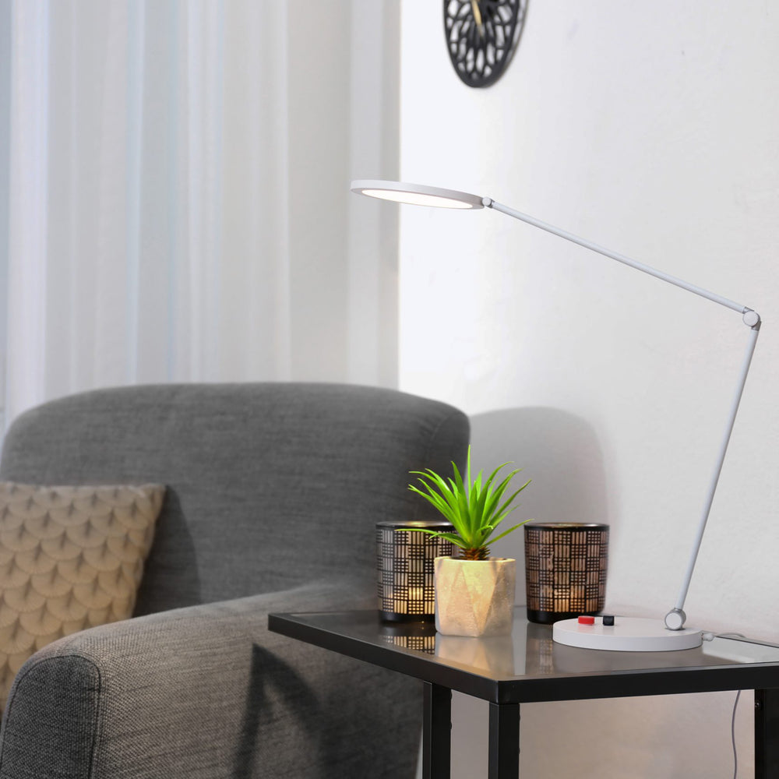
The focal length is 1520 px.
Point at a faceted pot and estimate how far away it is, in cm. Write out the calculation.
Position in the image: (474, 596)
Endpoints: (435, 606), (513, 586)
Size in pixels = √((513 − 435)² + (606 − 586)²) = 81 px
Actual size ≈ 9.0 cm
Distance = focal length × actual size / size in pixels = 1520 × 9.0 / 81 = 168.9 cm
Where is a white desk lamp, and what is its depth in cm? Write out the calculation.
Position in the image: (624, 625)
Endpoints: (511, 208), (690, 644)
Size in pixels = √((690 − 511)² + (644 − 208)²) = 471 px
Actual size ≈ 50.8 cm
Distance = focal length × actual size / size in pixels = 1520 × 50.8 / 471 = 163.9 cm
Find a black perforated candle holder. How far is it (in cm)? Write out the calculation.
Position in the image: (408, 569)
Endpoints: (402, 622), (414, 519)
Size in pixels = √((414 − 402)² + (622 − 519)²) = 104 px
Actual size ≈ 12.3 cm
Distance = focal length × actual size / size in pixels = 1520 × 12.3 / 104 = 179.8 cm
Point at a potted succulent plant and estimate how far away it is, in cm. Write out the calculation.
Position in the image: (474, 566)
Endpoints: (468, 448), (477, 635)
Size in pixels = √((477 − 468)² + (635 − 448)²) = 187 px
Actual size ≈ 21.1 cm
Distance = focal length × actual size / size in pixels = 1520 × 21.1 / 187 = 171.5 cm
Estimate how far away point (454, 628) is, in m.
1.691
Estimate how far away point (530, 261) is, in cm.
225.2
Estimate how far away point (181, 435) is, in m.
2.324
